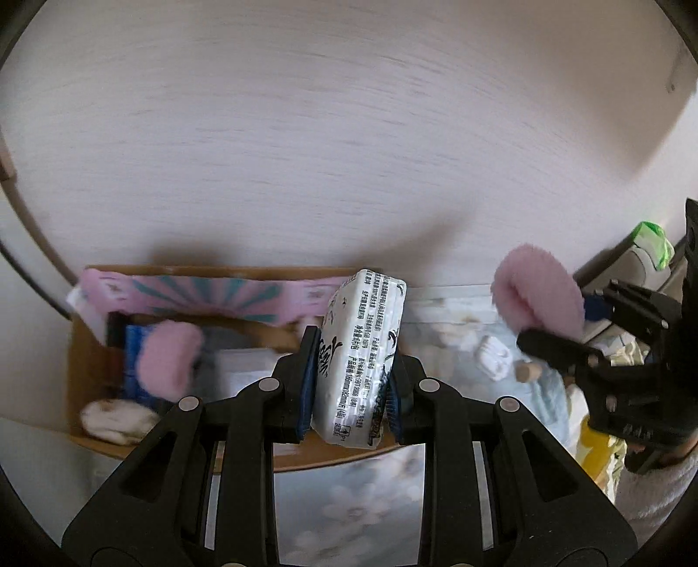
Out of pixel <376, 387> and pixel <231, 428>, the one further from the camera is pixel <376, 387>.
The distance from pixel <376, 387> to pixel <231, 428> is 5 cm.
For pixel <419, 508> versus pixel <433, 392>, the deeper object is pixel <419, 508>.
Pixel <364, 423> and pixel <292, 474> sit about 20 cm from each other.
